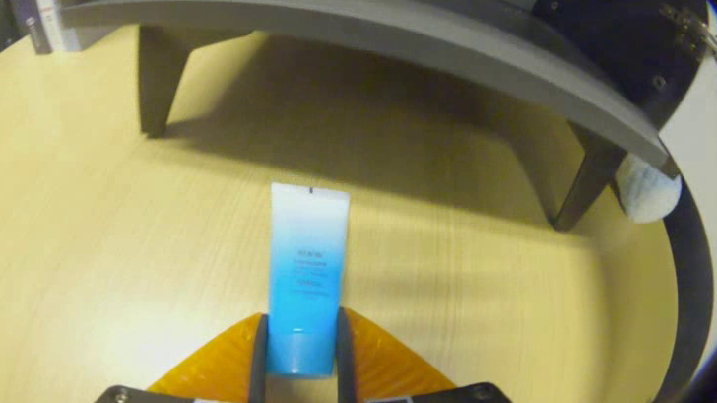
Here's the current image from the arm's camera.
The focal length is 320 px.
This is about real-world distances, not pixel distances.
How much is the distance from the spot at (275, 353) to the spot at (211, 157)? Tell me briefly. About 14.5 centimetres, straight-line.
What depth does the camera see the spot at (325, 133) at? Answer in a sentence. That's 22.7 centimetres.
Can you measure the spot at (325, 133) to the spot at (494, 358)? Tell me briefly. roughly 20.4 centimetres
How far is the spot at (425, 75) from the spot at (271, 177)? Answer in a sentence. The distance is about 21.0 centimetres.
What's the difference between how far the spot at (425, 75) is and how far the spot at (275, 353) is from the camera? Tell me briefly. Estimated 18.1 centimetres.
